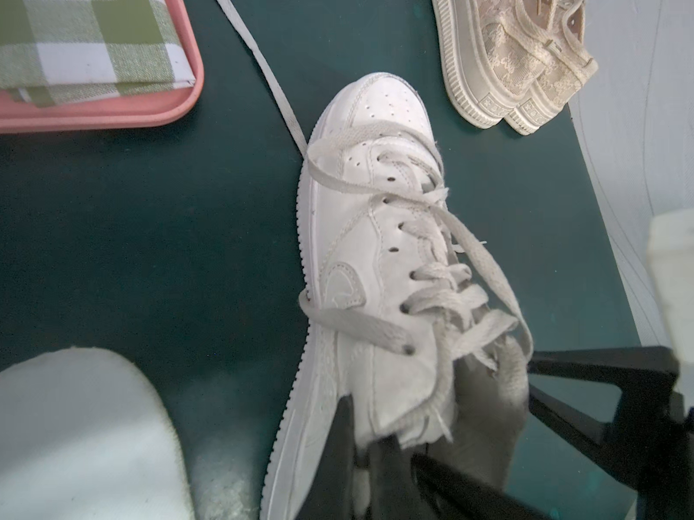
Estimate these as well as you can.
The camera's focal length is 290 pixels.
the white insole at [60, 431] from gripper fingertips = 0.118 metres
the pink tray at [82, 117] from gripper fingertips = 0.164 metres
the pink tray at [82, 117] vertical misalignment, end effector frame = 0.081 metres up
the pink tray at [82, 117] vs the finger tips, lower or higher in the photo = higher
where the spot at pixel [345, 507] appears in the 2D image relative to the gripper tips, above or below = below
